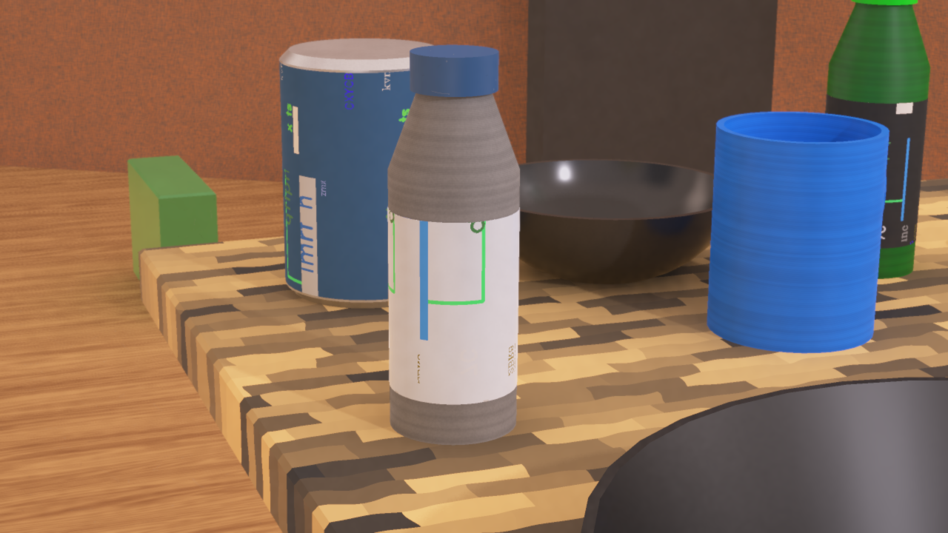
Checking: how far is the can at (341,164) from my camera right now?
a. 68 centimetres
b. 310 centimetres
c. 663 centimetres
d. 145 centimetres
a
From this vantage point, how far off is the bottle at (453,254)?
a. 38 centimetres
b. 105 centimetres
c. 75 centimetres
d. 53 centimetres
d
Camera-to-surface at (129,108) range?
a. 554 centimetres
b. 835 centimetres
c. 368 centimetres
c
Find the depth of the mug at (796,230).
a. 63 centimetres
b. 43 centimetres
a
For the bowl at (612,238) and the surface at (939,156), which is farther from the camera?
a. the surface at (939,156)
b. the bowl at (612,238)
a
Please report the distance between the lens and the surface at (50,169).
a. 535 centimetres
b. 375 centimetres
b
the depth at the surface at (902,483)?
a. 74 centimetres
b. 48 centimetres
b
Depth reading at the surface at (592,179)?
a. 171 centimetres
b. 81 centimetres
b
